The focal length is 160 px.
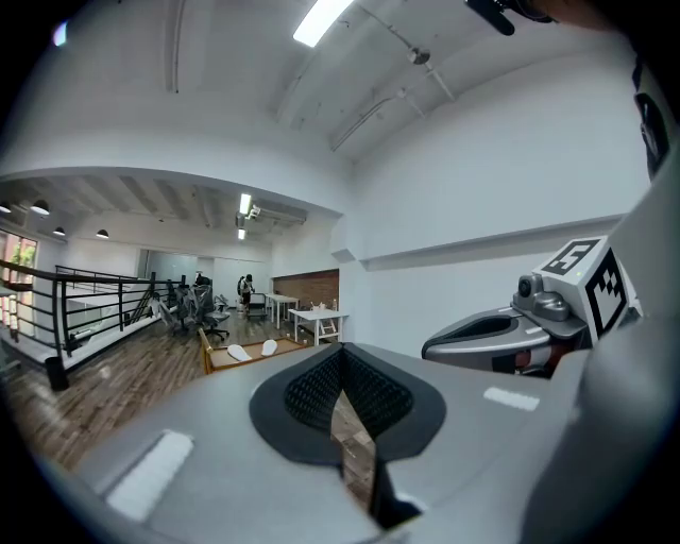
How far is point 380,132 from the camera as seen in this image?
68.66 inches

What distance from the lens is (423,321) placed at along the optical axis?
1491 mm

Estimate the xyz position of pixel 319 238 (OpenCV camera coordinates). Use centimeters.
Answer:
(-46.5, -56.3, 318.4)

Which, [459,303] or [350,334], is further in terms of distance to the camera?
[350,334]

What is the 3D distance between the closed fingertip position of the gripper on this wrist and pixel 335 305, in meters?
2.27

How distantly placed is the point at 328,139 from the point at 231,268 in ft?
18.14

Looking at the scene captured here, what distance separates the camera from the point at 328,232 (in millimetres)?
2906

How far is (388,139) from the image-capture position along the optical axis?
1800 mm

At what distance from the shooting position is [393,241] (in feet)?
5.59

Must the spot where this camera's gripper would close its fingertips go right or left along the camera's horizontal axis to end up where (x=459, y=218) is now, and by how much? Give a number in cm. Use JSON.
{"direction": "right", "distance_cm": 98.1}

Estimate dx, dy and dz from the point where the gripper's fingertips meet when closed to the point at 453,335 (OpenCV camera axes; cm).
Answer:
(9.3, 1.0, 1.3)

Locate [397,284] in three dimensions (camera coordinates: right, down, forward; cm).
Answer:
(63.8, 20.6, 178.1)

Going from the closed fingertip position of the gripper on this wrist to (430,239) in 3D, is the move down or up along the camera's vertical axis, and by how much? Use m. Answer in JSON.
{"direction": "up", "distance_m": 0.301}

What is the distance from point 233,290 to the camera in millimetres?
5363

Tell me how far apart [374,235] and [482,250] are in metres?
1.18

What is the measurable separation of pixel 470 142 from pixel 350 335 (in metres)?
2.53

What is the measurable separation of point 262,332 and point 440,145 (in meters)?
4.53

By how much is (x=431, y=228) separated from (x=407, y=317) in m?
0.96

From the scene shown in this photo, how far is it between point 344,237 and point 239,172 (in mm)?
1458

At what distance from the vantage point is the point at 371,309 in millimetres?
2073

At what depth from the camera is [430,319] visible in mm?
1433

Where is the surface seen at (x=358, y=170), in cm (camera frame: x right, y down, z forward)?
(25.1, -148.6, 226.2)

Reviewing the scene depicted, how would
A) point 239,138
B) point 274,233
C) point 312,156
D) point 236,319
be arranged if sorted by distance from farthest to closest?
point 274,233
point 236,319
point 312,156
point 239,138

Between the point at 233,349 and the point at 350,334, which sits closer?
the point at 233,349

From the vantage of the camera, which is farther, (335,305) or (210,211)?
(210,211)

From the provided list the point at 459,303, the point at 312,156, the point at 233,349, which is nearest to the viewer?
the point at 233,349

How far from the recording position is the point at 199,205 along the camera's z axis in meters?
3.67
